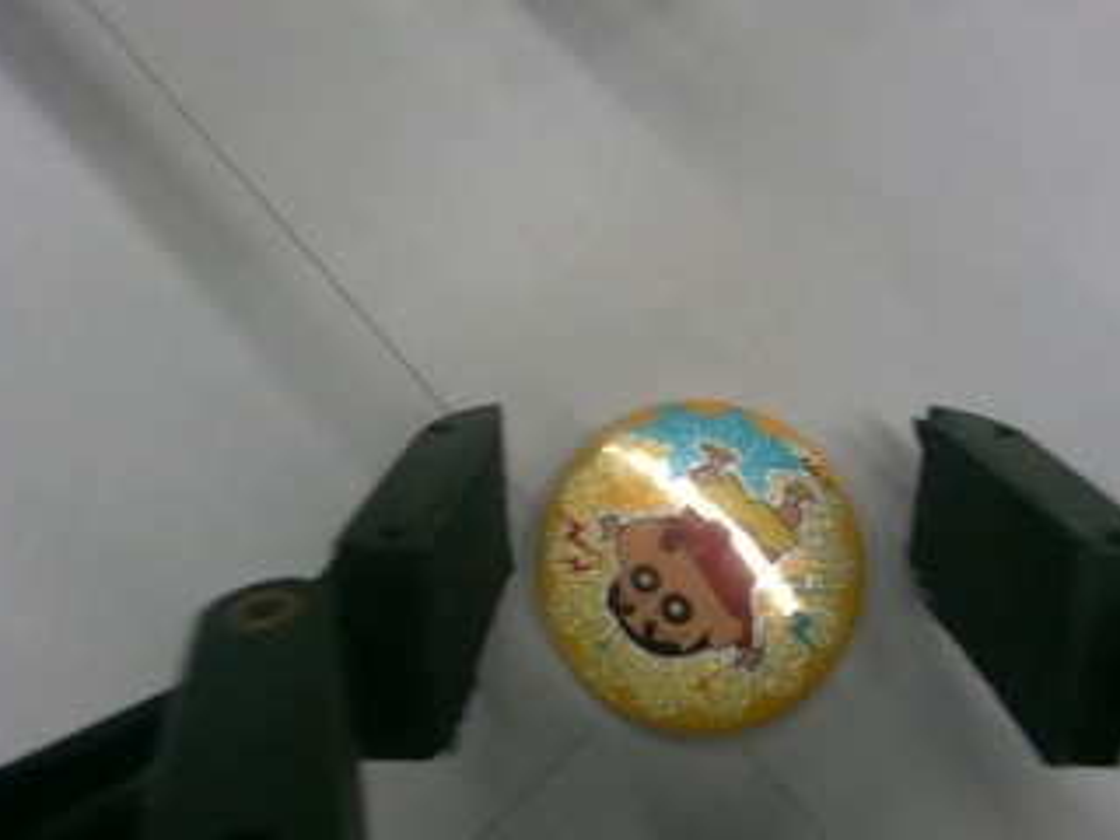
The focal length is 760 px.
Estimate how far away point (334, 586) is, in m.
0.06
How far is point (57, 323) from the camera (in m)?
0.11
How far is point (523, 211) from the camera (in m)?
0.12
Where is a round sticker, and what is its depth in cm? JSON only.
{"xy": [698, 565], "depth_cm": 9.9}
